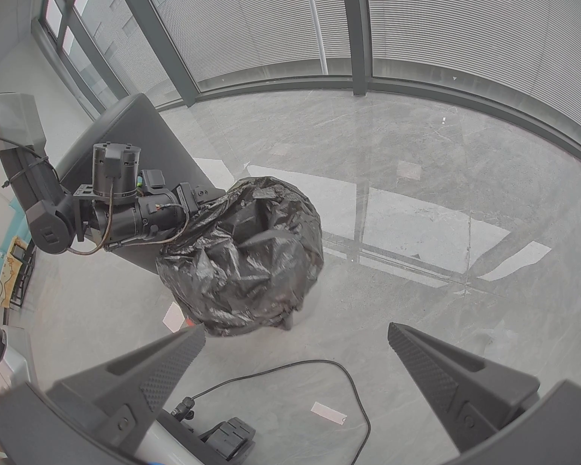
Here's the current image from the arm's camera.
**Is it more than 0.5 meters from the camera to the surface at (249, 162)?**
yes

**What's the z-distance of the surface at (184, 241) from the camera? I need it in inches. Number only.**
9.5

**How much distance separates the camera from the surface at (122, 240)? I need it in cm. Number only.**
18.5

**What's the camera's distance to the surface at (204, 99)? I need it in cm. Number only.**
144.0

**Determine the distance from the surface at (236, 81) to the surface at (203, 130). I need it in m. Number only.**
0.542

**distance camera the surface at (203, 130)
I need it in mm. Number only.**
1081

